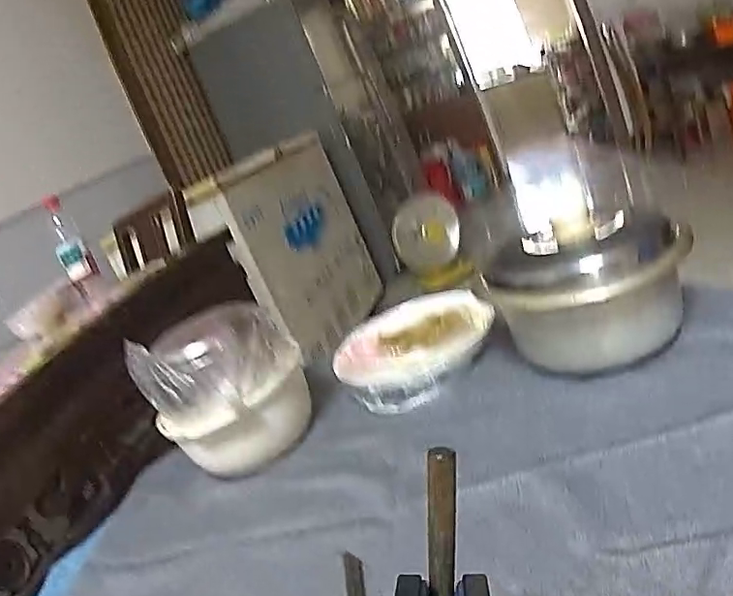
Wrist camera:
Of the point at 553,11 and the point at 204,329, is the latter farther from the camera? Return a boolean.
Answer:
false
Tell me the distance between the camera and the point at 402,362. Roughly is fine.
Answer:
0.7 m
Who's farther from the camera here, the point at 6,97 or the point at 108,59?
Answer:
the point at 108,59
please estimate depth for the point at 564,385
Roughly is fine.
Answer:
0.5 m
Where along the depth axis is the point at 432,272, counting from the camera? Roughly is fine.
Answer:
2.9 m
